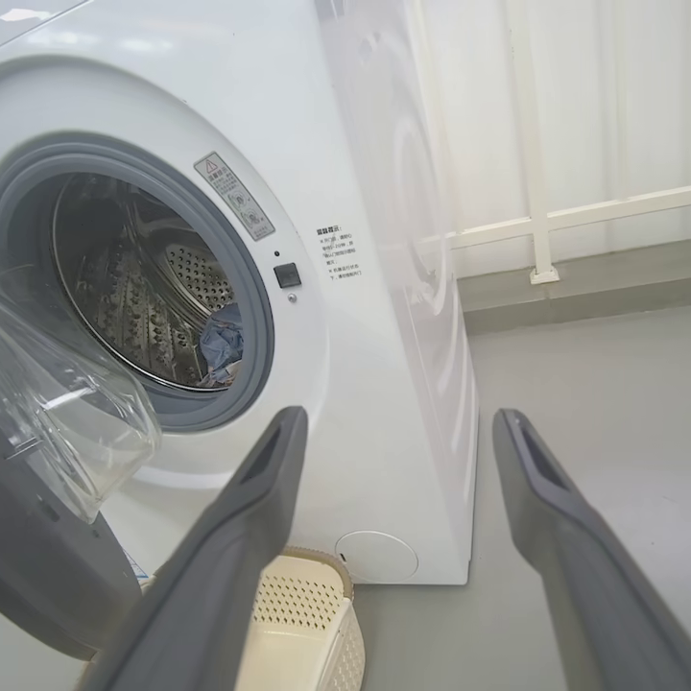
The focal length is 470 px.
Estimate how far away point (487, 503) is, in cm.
68.0
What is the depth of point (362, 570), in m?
0.580
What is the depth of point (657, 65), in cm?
91.7
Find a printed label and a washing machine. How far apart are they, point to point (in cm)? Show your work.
Printed label: at (209, 166), depth ≈ 38.9 cm
Washing machine: at (35, 116), depth ≈ 39.5 cm
Offset in the image plane ≈ 16.2 cm
Depth offset = 39.5 − 38.9 = 0.6 cm
Straight-line distance = √(offset in the image plane² + depth offset²) = √(16.2² + 0.6²) = 16.2 cm
